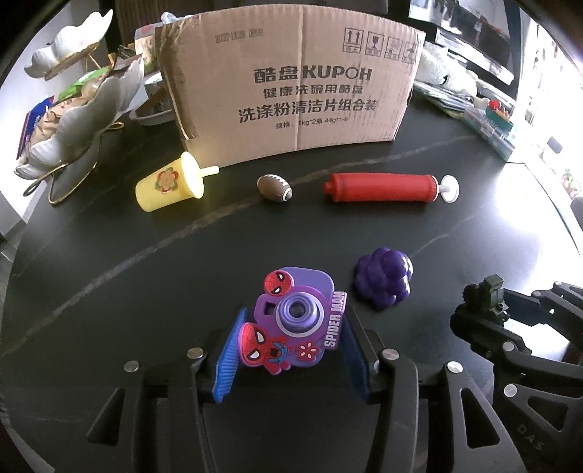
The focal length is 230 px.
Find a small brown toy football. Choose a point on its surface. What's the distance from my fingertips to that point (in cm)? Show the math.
Where the fingertips would meet: pixel (291, 311), depth ≈ 13.1 cm
Small brown toy football: pixel (274, 187), depth ≈ 16.7 cm
Forward = object depth − fingertip depth = 16.7 − 13.1 = 3.6 cm
Right of the fingertips ≈ -1.3 cm
Down from the fingertips ≈ -8.6 cm
Total distance = √(forward² + right² + down²) = √(3.6² + (-1.3)² + (-8.6)²) = 9.4 cm
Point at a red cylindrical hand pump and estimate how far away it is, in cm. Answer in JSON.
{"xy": [382, 187], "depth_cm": 16.7}
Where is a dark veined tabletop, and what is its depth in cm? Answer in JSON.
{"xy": [182, 272], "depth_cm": 15.0}
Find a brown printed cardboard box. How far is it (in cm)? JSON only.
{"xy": [291, 83], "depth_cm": 14.3}
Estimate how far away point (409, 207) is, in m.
0.181
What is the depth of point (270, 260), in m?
0.155
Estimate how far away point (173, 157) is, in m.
0.221
